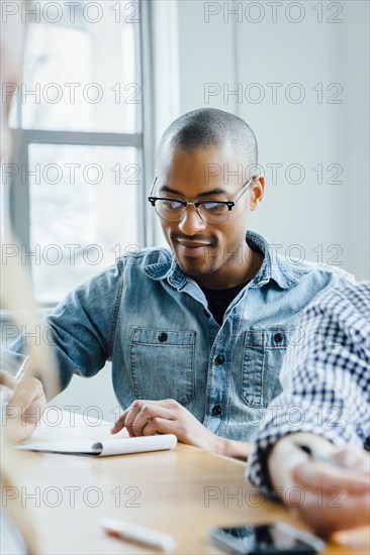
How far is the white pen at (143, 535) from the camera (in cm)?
150.3
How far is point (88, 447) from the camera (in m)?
2.08
